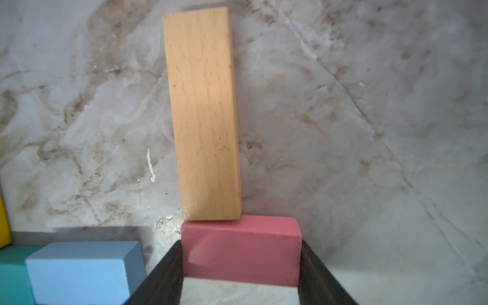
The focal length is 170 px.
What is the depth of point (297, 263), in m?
0.083
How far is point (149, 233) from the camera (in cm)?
10.5
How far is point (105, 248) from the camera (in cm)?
10.1
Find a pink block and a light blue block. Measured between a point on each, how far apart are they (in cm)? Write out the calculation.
Pink block: at (249, 249), depth ≈ 8.4 cm
Light blue block: at (78, 272), depth ≈ 9.5 cm
Offset in the image plane ≈ 9.6 cm
Depth offset = 9.5 − 8.4 = 1.1 cm
Total distance = √(offset in the image plane² + depth offset²) = √(9.6² + 1.1²) = 9.7 cm
